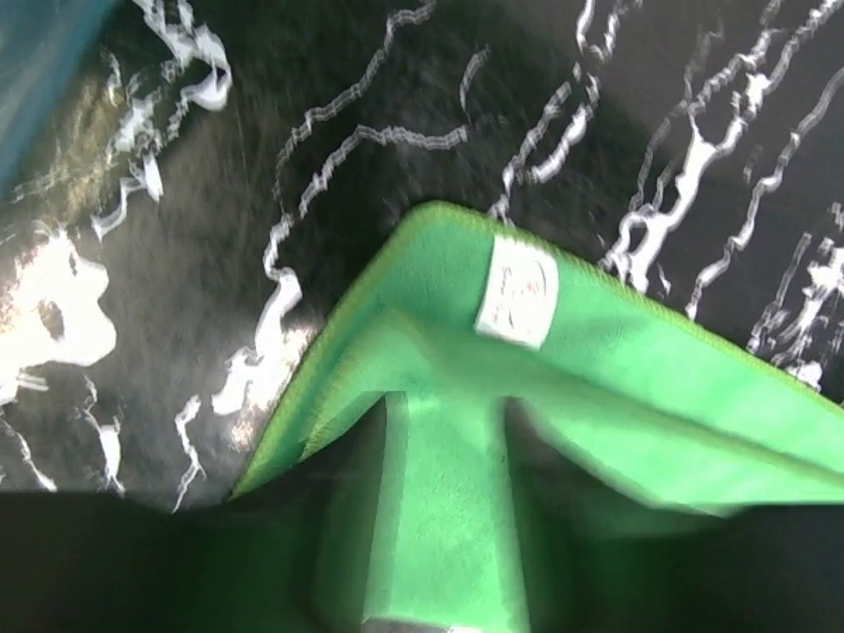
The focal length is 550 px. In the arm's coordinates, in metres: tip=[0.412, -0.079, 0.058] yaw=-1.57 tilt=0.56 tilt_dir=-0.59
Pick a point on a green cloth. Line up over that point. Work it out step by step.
Green cloth: at (682, 419)
Where the gripper would land: (412, 360)
Gap right in the picture ≈ 0.125 m
Gap up in the picture ≈ -0.050 m
Picture right, in the arm's axes = (cos(yaw), sin(yaw)) = (cos(-1.57), sin(-1.57)) = (0.001, -1.000)
Picture up, in the arm's axes = (-sin(yaw), cos(yaw)) = (1.000, 0.001)
Move = gap right × picture right + gap up × picture up = 0.125 × (0.001, -1.000) + (-0.050) × (1.000, 0.001) = (-0.050, -0.125) m
Goal = tip + move = (0.412, -0.079) + (-0.050, -0.125) = (0.362, -0.204) m
Distance to move = √((-0.050)² + (-0.125)²) = 0.135 m
Lined up before moving (within 0.02 m)? 0.135 ≥ 0.02, so no
